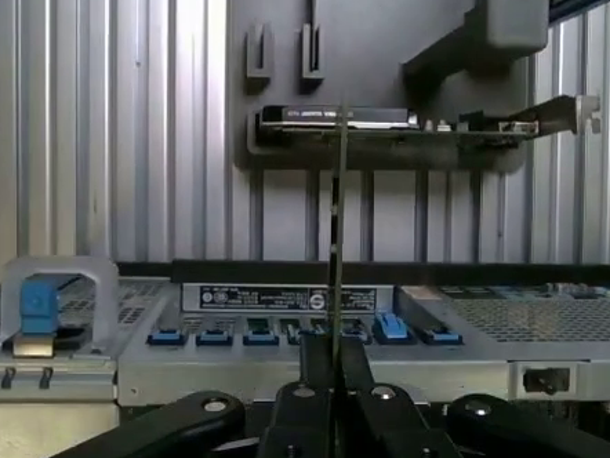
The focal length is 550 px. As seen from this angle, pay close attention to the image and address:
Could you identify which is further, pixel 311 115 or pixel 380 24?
pixel 380 24

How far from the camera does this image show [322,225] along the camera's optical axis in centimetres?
38.7

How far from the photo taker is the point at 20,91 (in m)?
0.354

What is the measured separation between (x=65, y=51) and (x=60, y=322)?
0.202m

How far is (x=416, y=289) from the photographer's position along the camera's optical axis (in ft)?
1.210

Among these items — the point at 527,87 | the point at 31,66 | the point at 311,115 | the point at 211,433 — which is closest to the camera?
the point at 211,433

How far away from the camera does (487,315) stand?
301 millimetres

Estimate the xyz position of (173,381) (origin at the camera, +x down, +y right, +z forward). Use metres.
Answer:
(0.059, -0.051, 0.213)

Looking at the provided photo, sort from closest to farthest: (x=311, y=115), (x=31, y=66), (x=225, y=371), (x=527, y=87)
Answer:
(x=225, y=371) → (x=311, y=115) → (x=31, y=66) → (x=527, y=87)

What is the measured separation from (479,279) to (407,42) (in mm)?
172

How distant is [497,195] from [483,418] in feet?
1.057

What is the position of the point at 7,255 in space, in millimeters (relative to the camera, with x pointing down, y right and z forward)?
(18, -202, 361)

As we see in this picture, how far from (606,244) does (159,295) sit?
1.067ft

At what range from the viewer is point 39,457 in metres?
0.214

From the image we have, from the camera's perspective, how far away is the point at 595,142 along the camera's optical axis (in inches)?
15.92

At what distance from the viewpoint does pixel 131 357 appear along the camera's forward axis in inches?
8.46

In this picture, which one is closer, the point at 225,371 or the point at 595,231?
the point at 225,371

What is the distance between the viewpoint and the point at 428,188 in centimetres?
39.3

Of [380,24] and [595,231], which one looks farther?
[595,231]

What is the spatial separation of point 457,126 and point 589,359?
14.0 centimetres

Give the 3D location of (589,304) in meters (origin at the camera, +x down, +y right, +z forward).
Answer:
(0.045, 0.171, 0.334)

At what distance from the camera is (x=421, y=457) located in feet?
0.280

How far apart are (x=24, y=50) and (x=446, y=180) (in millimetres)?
307
